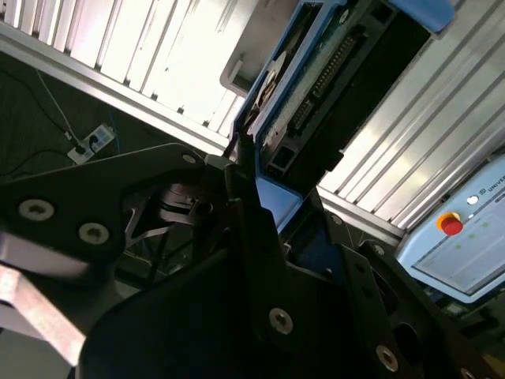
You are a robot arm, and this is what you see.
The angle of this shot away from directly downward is 32 degrees.
